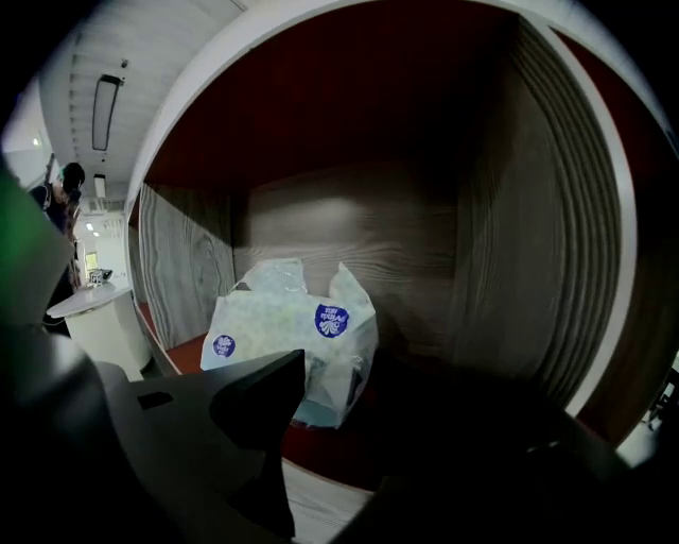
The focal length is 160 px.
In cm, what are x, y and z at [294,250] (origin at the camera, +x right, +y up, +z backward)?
(-5.6, 2.6, -19.1)

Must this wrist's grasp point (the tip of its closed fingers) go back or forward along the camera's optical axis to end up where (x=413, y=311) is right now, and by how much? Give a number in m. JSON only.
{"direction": "forward", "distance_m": 0.048}

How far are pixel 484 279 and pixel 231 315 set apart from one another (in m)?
0.195

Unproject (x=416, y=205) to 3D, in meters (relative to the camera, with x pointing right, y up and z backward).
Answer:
(0.073, 0.063, -0.139)

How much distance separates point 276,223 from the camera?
195 millimetres

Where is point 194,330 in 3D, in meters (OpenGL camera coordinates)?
(-0.203, -0.083, -0.170)

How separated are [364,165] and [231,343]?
0.210m

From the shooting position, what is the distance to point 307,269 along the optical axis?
18.9 cm

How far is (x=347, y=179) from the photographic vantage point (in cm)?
15.7

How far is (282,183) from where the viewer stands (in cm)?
18.3

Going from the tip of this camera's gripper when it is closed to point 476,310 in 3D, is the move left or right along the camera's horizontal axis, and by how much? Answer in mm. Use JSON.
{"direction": "right", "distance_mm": 103}

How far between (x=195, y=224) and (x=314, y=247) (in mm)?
172

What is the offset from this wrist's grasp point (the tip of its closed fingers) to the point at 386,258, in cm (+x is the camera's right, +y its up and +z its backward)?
(5.4, 6.6, -5.0)

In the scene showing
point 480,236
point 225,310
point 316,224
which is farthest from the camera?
point 316,224

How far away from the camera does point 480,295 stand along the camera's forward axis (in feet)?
0.289

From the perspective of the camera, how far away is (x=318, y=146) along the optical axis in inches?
4.78

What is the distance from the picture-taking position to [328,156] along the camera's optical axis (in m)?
0.139

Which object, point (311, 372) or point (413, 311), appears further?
point (413, 311)

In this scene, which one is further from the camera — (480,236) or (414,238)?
(414,238)

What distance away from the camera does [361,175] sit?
0.498 ft

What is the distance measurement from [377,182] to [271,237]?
147 millimetres

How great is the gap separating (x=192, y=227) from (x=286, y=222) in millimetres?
135

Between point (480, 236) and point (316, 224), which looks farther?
point (316, 224)

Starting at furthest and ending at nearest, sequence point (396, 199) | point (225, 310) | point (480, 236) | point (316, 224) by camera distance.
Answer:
point (316, 224) → point (396, 199) → point (225, 310) → point (480, 236)

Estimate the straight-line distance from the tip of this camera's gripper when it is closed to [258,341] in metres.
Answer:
0.057

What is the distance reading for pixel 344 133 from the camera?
0.103 m

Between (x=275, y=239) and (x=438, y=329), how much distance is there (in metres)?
0.220
